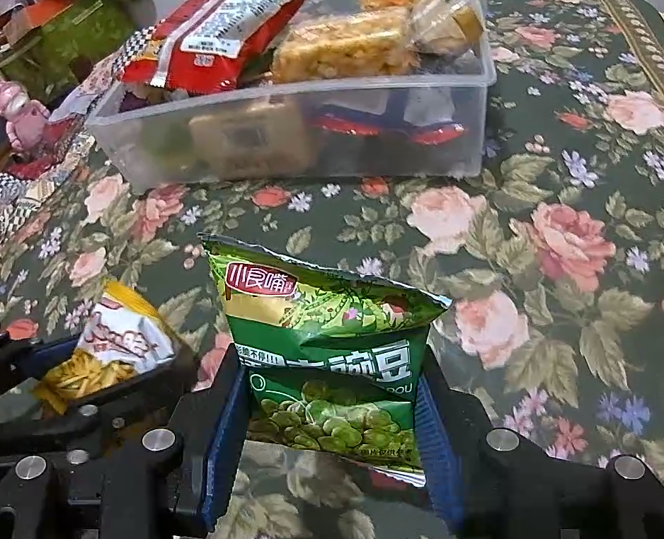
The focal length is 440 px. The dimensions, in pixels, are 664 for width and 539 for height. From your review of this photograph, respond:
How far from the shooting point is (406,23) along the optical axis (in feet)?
0.642

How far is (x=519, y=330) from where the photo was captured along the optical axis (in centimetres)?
18.1

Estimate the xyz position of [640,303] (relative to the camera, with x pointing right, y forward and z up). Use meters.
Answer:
(0.146, 0.170, -0.018)

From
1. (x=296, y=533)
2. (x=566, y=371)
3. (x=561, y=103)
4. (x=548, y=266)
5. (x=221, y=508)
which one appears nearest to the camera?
(x=221, y=508)

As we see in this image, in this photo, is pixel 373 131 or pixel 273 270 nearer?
pixel 273 270

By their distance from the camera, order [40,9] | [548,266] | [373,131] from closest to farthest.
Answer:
1. [548,266]
2. [373,131]
3. [40,9]

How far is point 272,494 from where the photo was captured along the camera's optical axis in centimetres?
15.8

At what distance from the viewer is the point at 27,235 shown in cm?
40.1

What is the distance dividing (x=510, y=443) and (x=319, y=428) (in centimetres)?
4.8

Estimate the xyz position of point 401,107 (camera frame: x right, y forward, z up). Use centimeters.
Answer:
(3.6, 21.0, 8.2)

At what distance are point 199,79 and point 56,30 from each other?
1.482 metres

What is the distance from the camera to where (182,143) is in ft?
0.850

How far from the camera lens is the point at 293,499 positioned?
0.512 ft

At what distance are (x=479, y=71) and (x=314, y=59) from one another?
0.085 m

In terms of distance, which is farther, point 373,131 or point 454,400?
point 373,131

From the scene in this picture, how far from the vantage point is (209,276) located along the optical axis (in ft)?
0.769

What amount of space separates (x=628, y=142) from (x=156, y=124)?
0.304 metres

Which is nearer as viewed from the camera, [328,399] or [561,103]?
[328,399]

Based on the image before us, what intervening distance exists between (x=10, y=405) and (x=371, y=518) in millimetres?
231

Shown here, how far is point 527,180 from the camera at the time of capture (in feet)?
0.761

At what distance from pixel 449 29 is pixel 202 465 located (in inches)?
8.57

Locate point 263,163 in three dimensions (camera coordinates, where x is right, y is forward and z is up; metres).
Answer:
(-0.043, 0.267, 0.067)

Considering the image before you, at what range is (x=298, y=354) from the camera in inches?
3.85
